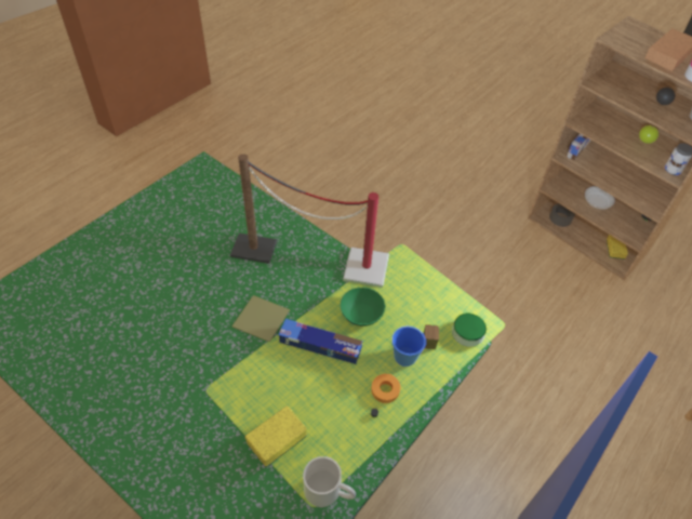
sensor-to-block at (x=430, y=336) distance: 1.51 m
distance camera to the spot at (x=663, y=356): 2.45 m
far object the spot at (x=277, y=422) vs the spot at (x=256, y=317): the spot at (x=256, y=317)
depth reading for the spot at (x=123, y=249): 1.71 m
